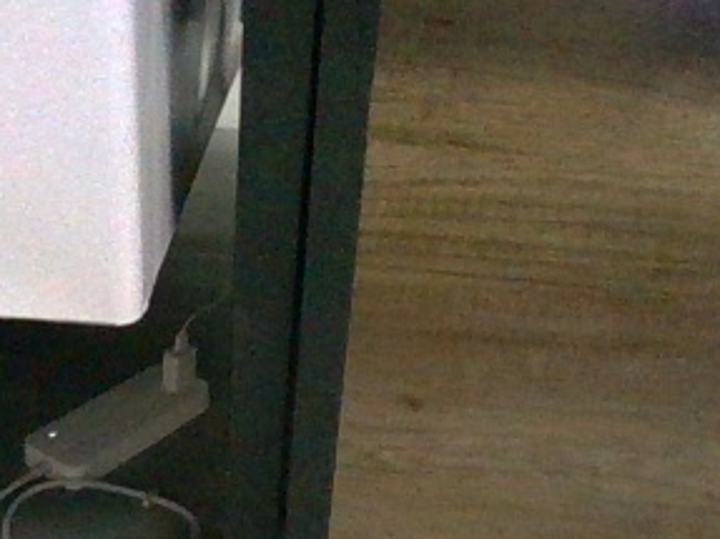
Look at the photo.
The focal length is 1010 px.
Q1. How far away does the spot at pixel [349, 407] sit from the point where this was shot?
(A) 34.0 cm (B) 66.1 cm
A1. (B) 66.1 cm

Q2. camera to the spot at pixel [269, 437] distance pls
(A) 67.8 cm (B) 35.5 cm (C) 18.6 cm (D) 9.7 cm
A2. (A) 67.8 cm

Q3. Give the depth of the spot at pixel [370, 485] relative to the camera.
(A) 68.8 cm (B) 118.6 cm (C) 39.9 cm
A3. (A) 68.8 cm

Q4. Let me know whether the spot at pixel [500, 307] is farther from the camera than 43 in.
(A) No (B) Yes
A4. (A) No

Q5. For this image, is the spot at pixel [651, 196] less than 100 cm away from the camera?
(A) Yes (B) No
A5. (A) Yes

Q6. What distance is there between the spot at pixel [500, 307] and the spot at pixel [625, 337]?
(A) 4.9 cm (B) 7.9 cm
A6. (B) 7.9 cm

